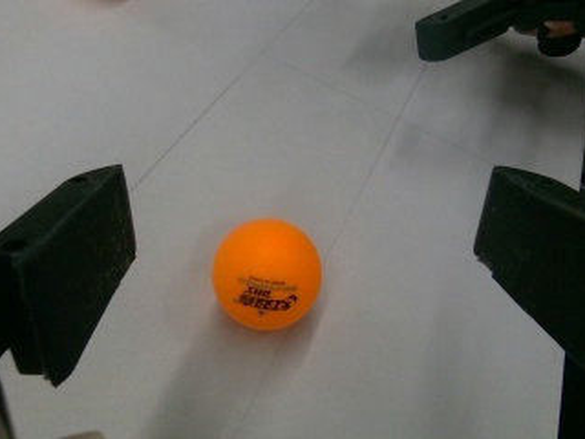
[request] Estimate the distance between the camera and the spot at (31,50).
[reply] About 21.2 centimetres.
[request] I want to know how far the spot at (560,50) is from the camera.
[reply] About 26.3 centimetres.
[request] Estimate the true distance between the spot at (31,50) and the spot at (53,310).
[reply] About 21.0 centimetres.
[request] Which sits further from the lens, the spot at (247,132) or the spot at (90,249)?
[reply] The spot at (247,132).
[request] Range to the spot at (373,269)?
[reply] About 18.1 centimetres.
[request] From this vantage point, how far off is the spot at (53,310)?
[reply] About 6.6 centimetres.
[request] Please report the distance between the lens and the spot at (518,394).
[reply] About 16.2 centimetres.
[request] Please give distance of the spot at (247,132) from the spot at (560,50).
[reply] About 21.5 centimetres.
